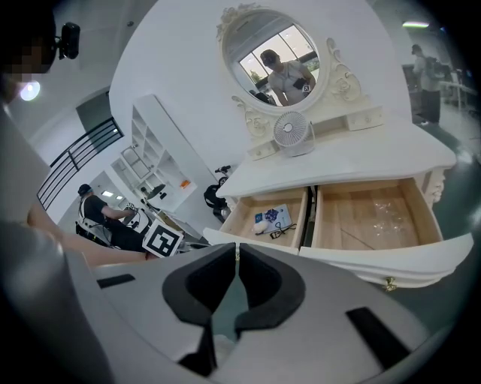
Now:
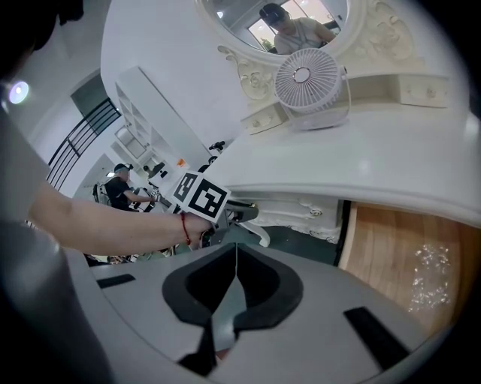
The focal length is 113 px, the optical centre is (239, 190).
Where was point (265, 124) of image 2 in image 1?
[265, 153]
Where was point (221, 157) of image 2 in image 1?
[233, 176]
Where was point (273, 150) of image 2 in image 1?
[273, 169]
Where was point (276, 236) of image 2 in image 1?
hidden
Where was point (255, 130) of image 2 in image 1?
[257, 157]
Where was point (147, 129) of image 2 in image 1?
[158, 152]
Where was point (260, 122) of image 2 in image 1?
[261, 152]
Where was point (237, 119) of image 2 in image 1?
[241, 149]
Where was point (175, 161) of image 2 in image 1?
[178, 183]
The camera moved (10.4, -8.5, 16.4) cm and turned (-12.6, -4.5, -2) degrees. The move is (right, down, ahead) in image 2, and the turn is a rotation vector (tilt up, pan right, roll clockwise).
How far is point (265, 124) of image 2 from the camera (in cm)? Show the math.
In image 1: (265, 153)
Lens distortion: too large to triangulate
Depth by eye: about 38.8 cm
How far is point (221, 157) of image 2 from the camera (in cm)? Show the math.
In image 1: (233, 176)
Lens distortion: small
Without the rotation = (233, 176) rotated by (12.6, 4.5, 2) degrees = (243, 150)
Disparity in x = 243 - 221 = 22 px
Pixels from centre = 243 - 239 = 4 px
Depth = (focal length * move right - pixels from centre * move ahead) / disparity = (113 * 10.4 - 4 * 16.4) / 22 = (1175.2 - 65.6) / 22 = 1109.6 / 22 = 50.4 cm
